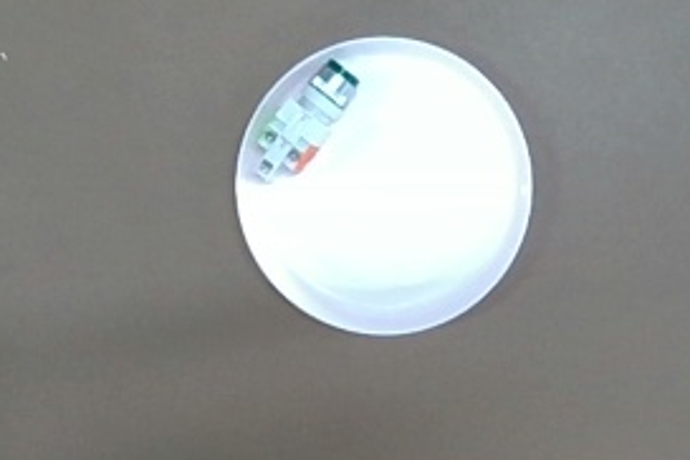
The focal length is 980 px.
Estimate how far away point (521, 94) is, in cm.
61.6
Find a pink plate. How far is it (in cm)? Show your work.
Position in the image: (408, 218)
Opposite edges: (236, 185), (534, 185)
Size in the image = 534 − 236 = 298 px
True size ≈ 18.7 cm
Depth = focal length × true size / size in the image = 980 × 18.7 / 298 = 61.5 cm
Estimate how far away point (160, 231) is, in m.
0.635
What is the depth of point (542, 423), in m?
0.646
